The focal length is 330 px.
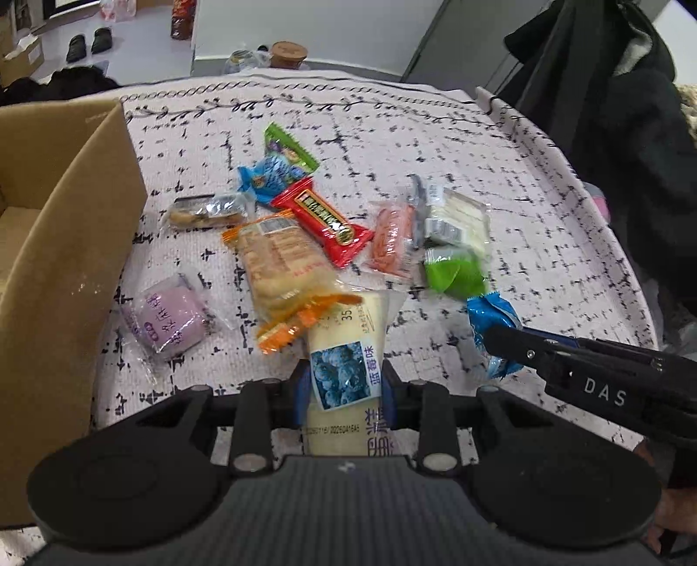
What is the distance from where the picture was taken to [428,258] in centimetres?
22.8

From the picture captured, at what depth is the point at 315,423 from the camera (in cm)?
12.7

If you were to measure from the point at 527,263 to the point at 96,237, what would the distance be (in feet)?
1.091

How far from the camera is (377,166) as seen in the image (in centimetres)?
27.4

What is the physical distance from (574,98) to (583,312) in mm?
276

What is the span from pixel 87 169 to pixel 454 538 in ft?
0.573

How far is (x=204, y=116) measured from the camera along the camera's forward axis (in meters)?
0.254

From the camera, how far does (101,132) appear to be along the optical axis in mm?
105

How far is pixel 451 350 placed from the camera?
21.7 cm

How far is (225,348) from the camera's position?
0.575ft

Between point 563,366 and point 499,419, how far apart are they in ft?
0.259

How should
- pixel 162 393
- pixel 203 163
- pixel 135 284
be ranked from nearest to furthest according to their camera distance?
pixel 162 393 < pixel 135 284 < pixel 203 163

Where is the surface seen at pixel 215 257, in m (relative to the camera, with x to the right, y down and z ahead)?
(-0.085, -0.021, 0.200)

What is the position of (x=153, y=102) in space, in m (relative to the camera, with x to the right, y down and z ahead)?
(-0.193, -0.189, 0.243)

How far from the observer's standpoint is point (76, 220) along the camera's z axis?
0.337 ft

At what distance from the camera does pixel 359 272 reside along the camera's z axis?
0.735ft

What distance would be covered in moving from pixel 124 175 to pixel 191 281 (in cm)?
7.9

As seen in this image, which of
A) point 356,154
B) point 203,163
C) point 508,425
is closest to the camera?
point 508,425

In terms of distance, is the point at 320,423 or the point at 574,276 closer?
the point at 320,423

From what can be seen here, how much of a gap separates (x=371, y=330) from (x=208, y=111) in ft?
0.869

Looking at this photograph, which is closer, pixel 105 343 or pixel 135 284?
pixel 105 343

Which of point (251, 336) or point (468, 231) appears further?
point (468, 231)

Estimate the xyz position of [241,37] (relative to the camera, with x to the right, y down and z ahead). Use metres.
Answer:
(-0.400, -0.971, 0.912)
